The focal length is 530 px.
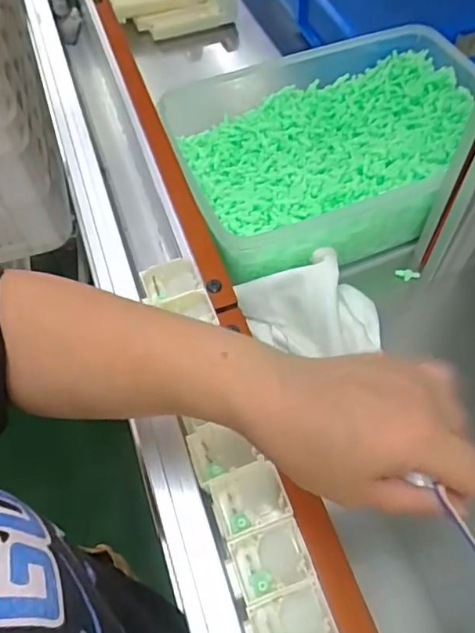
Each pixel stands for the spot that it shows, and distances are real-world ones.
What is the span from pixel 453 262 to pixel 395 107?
22.2 centimetres

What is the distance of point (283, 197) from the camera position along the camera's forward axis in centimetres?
57.5

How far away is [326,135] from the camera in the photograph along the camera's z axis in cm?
65.1

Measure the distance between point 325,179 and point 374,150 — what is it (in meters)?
0.071

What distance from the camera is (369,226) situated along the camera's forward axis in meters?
0.538

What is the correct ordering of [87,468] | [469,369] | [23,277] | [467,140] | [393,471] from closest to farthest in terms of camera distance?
1. [393,471]
2. [23,277]
3. [467,140]
4. [469,369]
5. [87,468]

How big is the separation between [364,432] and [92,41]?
845mm

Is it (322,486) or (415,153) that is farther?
(415,153)

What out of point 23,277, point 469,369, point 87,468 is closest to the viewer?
point 23,277

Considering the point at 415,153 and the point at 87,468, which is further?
the point at 87,468

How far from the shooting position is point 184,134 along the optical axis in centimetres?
64.6

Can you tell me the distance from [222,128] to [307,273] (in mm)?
243

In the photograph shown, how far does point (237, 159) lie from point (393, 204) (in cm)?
20.5

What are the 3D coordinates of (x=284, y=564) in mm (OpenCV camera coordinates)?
(29, 153, 326)

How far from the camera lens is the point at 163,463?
0.375 m

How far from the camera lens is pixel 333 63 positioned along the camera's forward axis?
2.106ft

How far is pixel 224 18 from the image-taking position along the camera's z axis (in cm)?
85.3

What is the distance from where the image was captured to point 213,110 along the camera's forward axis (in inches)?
24.68

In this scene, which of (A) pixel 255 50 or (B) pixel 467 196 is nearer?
(B) pixel 467 196

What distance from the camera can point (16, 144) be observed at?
2.178 feet

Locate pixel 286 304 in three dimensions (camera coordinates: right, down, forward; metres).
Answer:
(0.049, -0.012, 0.528)

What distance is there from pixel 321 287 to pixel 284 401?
0.287 m

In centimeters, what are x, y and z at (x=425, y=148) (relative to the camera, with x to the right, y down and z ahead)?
(21.1, -18.9, 58.8)
